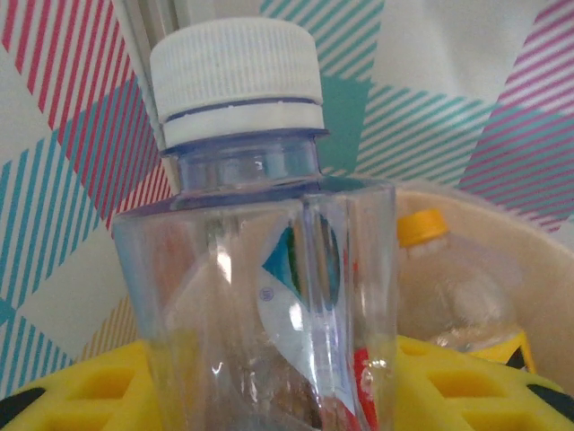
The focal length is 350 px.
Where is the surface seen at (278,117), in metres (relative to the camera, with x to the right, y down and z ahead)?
(-0.001, -0.020, 0.070)

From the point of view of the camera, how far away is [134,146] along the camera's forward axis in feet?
0.997

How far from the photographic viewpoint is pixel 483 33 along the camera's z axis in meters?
0.216

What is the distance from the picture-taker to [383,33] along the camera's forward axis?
23.6cm

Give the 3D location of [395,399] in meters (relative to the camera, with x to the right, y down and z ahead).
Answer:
(0.023, 0.037, 0.071)

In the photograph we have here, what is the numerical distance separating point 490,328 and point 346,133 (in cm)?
18.0

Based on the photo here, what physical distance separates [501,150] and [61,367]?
1.276ft

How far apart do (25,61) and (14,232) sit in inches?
4.05

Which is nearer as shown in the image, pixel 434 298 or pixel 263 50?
pixel 263 50

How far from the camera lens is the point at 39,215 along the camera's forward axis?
23.4 centimetres

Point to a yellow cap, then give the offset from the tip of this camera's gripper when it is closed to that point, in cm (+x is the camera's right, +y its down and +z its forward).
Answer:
(422, 227), offset (8.3, -2.9, 11.6)

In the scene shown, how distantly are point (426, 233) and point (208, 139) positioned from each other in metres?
0.173

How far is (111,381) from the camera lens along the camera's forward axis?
70 millimetres

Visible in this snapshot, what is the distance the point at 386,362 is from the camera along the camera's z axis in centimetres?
6.8

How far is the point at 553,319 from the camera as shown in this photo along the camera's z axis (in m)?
0.213

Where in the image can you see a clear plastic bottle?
(260,297)

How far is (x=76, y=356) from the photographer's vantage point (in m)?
0.302

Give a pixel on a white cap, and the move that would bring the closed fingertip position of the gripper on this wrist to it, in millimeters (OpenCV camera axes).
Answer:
(238, 81), offset (-9, -61, -25)

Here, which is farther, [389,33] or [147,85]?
[147,85]

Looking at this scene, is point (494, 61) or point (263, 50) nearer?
point (263, 50)
